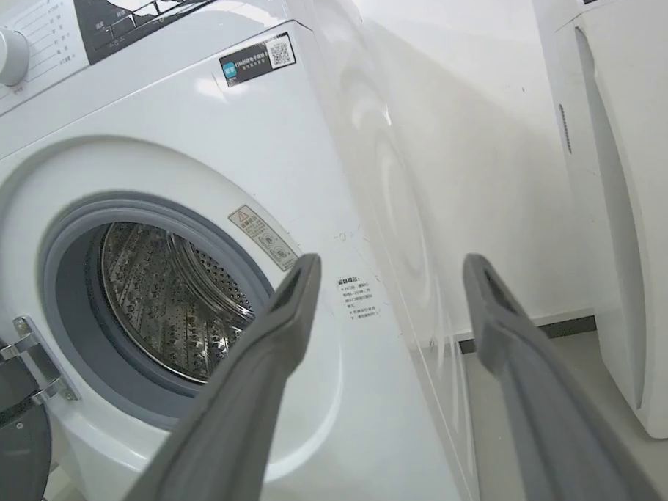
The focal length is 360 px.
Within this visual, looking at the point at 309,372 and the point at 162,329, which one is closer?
the point at 309,372

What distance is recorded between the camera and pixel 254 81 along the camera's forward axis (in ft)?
1.053

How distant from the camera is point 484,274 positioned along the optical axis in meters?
0.097

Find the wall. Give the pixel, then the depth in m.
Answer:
[446,27], 0.696 m

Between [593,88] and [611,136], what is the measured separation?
0.065 m

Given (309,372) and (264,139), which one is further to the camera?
(309,372)

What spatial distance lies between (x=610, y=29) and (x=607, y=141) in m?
0.130

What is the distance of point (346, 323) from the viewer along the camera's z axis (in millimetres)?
379

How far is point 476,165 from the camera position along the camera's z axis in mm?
764

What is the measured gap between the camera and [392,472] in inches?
17.34

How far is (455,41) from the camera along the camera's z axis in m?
0.698

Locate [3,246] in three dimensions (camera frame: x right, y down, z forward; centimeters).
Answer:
(-41.9, -0.6, 50.1)

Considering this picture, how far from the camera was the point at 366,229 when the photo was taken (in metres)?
0.344

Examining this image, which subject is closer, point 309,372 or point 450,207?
point 309,372

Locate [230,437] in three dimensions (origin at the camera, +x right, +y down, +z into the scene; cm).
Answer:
(-1.7, 3.2, 6.4)

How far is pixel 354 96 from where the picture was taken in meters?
0.446

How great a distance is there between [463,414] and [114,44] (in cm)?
70.0

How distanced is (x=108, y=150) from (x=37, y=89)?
88 millimetres
